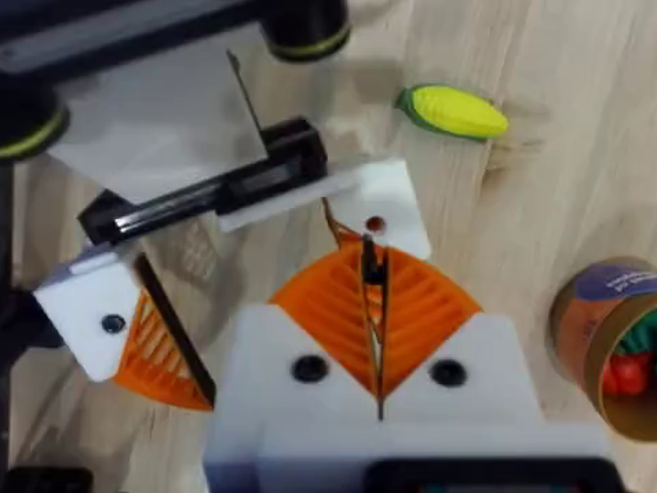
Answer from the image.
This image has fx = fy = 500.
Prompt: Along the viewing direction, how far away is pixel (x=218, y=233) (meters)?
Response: around 0.418 m

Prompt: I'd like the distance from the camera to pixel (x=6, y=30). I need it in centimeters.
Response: around 8.4 cm

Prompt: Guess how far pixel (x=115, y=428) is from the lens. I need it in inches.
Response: around 18.5 in

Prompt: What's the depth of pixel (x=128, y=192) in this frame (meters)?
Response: around 0.187 m

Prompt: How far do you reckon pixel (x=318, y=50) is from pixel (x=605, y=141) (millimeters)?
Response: around 407 mm

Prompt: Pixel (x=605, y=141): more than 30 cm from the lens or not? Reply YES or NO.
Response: YES

